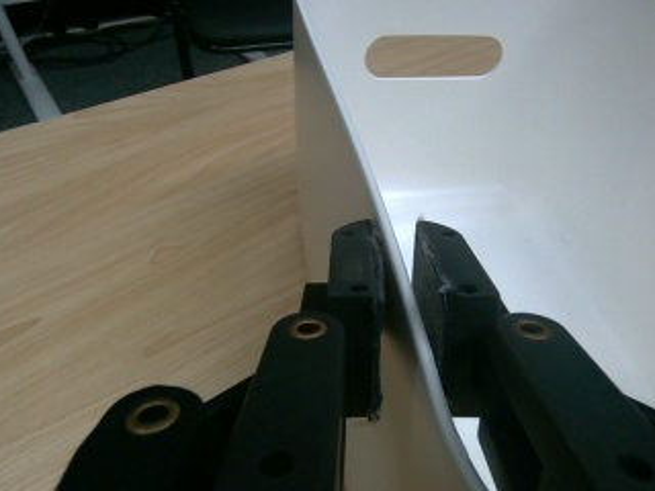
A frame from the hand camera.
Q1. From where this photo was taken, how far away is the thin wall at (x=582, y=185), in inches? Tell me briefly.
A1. The distance from the camera to the thin wall at (x=582, y=185) is 10.7 in.

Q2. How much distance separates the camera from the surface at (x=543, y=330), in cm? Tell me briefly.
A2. Along the camera's viewing axis, the surface at (x=543, y=330) is 6.9 cm out.

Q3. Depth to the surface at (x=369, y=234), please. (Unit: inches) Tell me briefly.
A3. The estimated depth of the surface at (x=369, y=234) from the camera is 4.0 in.

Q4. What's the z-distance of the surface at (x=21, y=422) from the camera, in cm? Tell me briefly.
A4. The depth of the surface at (x=21, y=422) is 20.8 cm.

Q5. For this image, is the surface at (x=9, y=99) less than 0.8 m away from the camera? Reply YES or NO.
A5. NO

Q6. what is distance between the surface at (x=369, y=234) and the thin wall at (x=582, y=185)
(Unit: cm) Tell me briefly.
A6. As the crow flies, the surface at (x=369, y=234) to the thin wall at (x=582, y=185) is 23.1 cm.

